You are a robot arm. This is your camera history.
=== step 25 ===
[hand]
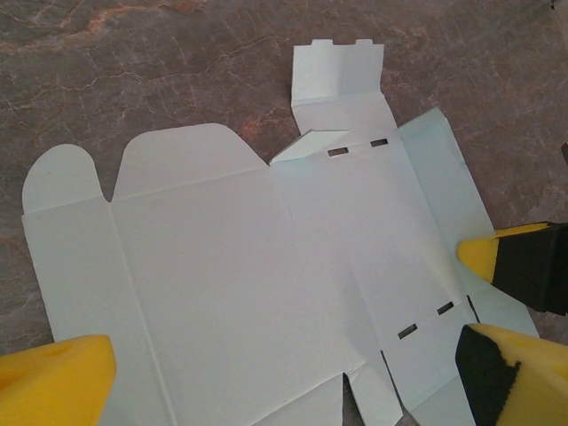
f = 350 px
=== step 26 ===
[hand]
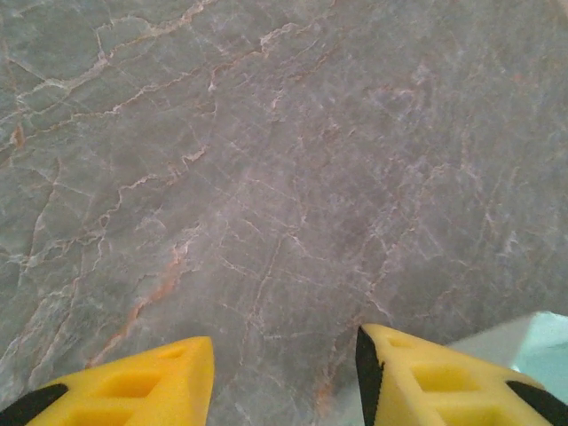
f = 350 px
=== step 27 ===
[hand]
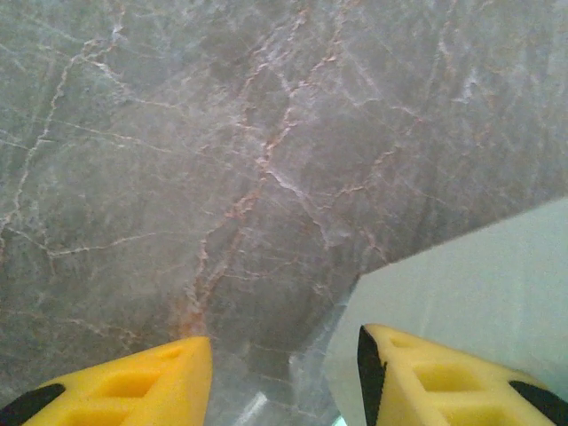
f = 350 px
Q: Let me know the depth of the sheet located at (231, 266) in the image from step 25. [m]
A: 0.213
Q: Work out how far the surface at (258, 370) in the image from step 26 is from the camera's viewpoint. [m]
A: 0.169
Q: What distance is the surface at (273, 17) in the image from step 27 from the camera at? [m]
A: 0.135
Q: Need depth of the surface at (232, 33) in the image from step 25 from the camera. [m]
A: 0.259
